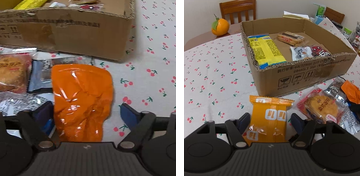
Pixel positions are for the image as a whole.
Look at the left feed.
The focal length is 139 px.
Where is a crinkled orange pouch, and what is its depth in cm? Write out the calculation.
Position in the image: (82, 99)
Opposite edges: (54, 103), (112, 103)
Span in the image = 112 - 54 = 58 px
Actual span: about 5.8 cm
Depth = focal length * actual span / span in the image = 139 * 5.8 / 58 = 13.9 cm
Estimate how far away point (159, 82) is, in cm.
17.8
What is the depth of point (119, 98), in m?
0.167
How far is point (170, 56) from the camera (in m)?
0.205
